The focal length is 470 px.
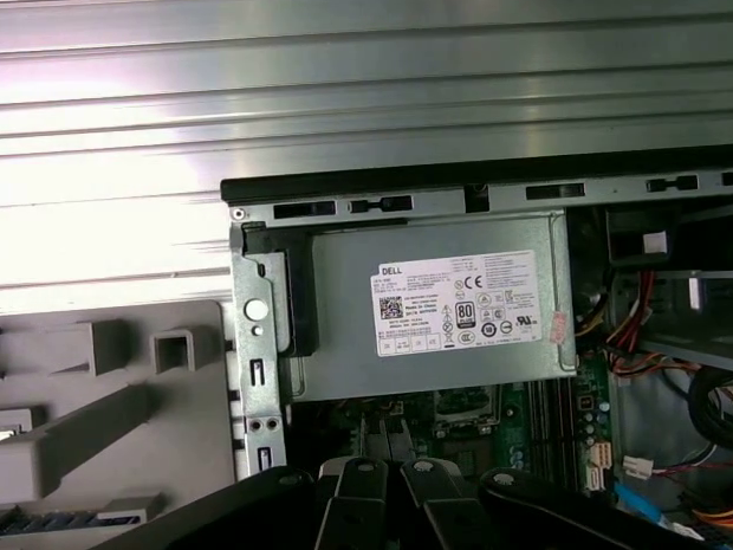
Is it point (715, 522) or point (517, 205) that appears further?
point (715, 522)

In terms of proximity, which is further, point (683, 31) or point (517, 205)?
point (683, 31)

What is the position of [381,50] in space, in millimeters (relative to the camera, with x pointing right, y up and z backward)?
(12, 178, -373)

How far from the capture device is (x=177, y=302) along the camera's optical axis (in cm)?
36.6

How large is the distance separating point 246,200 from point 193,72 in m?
0.227

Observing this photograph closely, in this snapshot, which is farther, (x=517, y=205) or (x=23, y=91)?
(x=23, y=91)

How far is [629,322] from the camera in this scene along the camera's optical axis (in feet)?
1.064

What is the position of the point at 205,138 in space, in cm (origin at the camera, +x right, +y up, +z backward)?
(-12.7, 10.7, -37.1)

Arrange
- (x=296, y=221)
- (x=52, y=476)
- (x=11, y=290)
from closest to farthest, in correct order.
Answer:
(x=296, y=221) < (x=52, y=476) < (x=11, y=290)

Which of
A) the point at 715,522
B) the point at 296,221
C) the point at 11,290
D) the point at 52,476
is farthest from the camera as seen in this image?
the point at 11,290

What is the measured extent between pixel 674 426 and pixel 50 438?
0.446 meters

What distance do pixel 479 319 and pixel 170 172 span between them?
0.277 metres

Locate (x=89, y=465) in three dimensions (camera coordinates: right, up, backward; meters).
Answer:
(-0.217, -0.149, -0.359)

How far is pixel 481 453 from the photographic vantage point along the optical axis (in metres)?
0.357

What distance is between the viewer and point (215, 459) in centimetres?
36.3

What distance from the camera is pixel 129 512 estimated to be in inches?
13.21

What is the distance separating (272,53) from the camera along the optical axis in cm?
37.2

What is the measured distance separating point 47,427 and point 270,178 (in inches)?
7.32

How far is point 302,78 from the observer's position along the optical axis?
372 mm

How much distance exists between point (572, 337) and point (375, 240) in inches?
4.06

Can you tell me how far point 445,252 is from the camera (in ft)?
0.712

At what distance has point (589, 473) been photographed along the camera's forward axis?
35.6 centimetres

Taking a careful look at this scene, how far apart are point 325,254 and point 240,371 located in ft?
0.209
